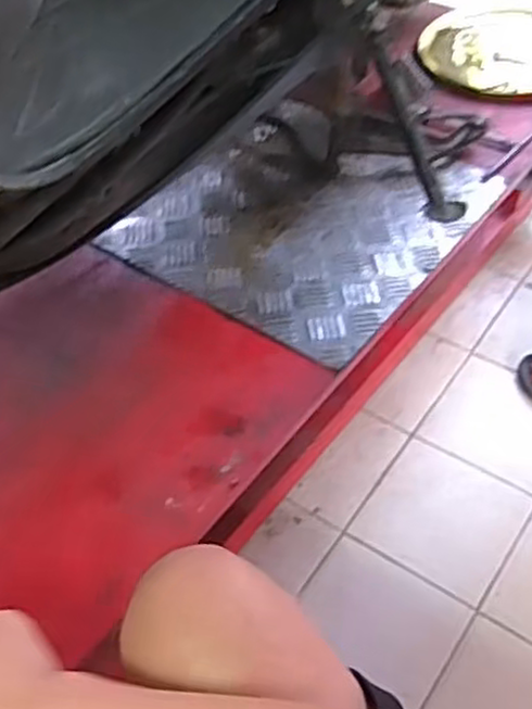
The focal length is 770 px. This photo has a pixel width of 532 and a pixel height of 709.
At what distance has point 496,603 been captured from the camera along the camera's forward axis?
0.961 meters

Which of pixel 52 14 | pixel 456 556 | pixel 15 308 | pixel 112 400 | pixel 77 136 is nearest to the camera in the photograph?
pixel 77 136

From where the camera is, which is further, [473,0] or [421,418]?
[473,0]

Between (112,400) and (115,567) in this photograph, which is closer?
(115,567)

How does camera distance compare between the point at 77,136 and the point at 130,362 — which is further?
the point at 130,362

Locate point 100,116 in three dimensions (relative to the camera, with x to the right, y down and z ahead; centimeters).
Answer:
(-12.2, -17.2, 57.0)

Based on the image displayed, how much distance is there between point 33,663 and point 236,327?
0.515 m

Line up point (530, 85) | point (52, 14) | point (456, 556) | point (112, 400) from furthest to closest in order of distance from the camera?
1. point (530, 85)
2. point (456, 556)
3. point (112, 400)
4. point (52, 14)

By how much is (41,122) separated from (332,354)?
0.387 m

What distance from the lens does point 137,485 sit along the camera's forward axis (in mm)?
726

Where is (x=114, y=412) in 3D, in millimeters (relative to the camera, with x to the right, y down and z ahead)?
(-159, 61, 790)

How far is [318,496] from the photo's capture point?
1.080 metres

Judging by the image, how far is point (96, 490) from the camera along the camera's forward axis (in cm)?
72.6

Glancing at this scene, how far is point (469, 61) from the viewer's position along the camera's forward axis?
46.75 inches

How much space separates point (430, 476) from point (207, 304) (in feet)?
1.413

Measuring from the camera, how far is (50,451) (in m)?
0.762

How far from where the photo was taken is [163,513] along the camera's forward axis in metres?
0.705

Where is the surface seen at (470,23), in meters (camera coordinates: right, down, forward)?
(0.317, -0.513, 1.262)

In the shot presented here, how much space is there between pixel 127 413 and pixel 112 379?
0.168 feet

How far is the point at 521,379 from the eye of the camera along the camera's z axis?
1.193 m

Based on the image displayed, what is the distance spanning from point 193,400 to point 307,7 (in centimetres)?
38.5

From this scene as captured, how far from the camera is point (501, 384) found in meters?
1.192

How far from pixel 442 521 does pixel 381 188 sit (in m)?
0.451
